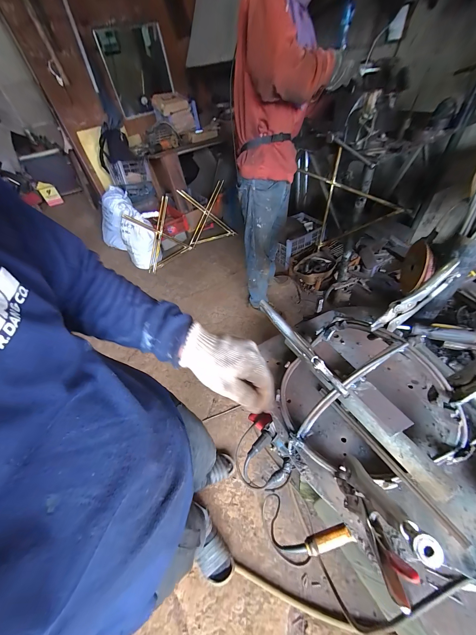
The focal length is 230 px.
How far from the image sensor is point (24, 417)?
157 mm

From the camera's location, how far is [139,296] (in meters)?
0.333

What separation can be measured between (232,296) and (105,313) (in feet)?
4.892

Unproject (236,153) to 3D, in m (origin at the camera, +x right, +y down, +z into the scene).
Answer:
(-0.009, -0.733, 1.028)

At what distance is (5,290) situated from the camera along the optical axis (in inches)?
6.46

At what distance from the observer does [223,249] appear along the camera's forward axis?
7.143ft

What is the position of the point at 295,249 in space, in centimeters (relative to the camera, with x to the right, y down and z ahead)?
(45.8, -54.6, 184.8)

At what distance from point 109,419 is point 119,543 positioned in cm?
10.2

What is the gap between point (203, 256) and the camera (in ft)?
7.126

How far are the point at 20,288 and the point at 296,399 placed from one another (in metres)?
0.386

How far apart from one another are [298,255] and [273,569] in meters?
1.773

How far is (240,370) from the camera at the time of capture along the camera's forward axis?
0.989 ft

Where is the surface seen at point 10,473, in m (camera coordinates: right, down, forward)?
(-0.150, 0.103, 0.152)

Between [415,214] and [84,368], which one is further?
[415,214]

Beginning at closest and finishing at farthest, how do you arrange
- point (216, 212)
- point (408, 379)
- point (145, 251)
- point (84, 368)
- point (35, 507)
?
point (35, 507), point (84, 368), point (408, 379), point (145, 251), point (216, 212)

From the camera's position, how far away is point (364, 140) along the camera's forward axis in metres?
0.927

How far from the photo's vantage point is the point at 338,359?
1.116 feet

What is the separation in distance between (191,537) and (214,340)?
33.0 cm

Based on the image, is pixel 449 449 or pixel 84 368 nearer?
pixel 84 368

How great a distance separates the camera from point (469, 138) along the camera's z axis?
1.456 metres

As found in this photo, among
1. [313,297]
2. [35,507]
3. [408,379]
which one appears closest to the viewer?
[35,507]

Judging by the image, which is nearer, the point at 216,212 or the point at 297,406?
the point at 297,406

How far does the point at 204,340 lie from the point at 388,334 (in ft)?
0.882
